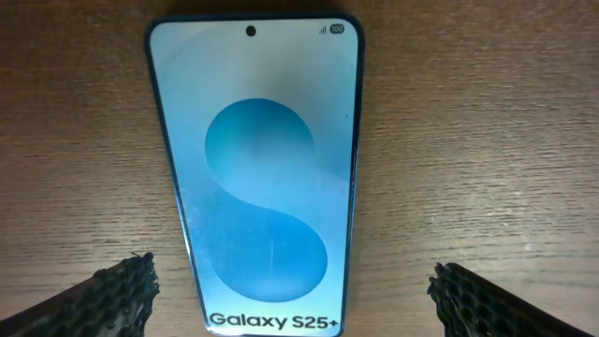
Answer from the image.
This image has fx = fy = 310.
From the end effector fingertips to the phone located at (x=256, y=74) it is 3 in.
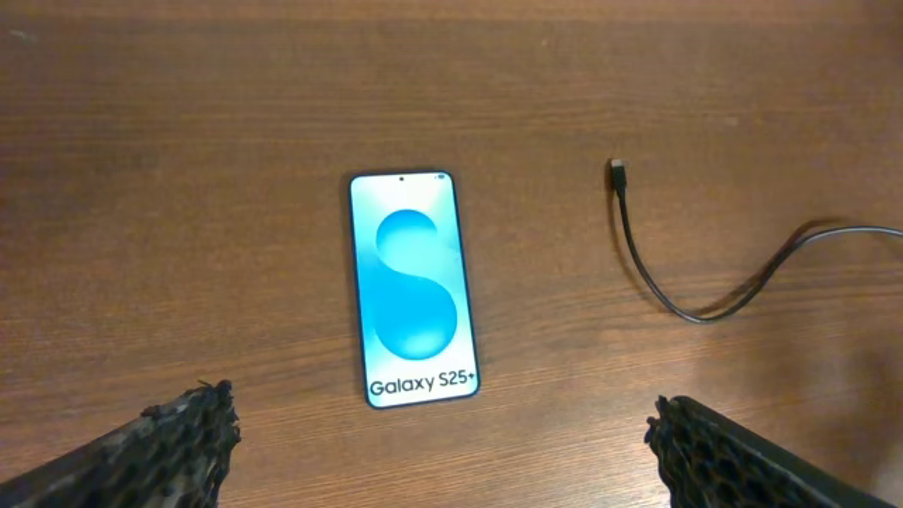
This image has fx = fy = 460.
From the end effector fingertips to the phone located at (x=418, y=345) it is 8 in.
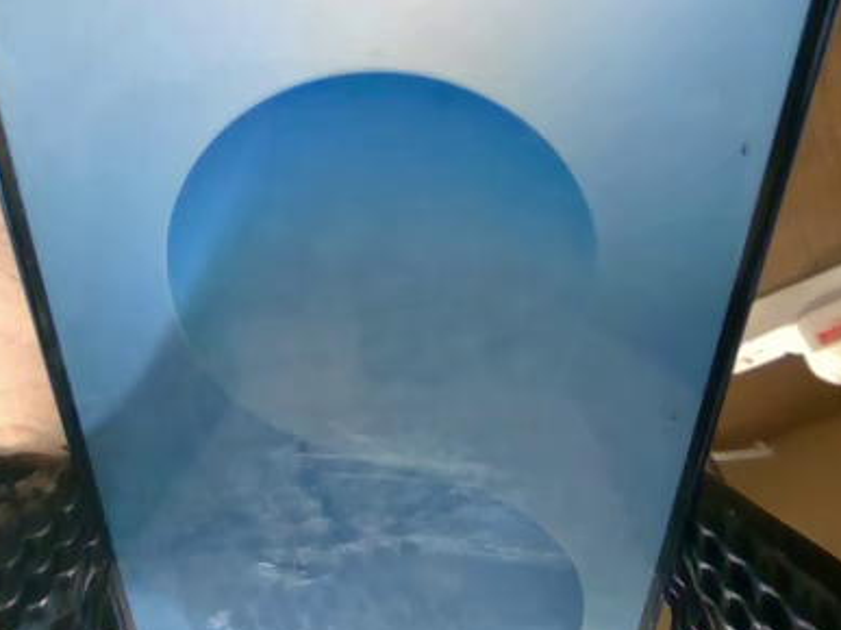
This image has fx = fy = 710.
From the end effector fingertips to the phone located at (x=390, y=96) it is 2 in.
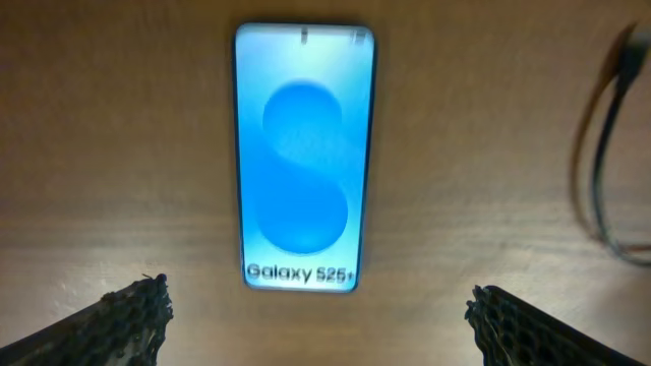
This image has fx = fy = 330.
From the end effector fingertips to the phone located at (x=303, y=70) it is 5 in.
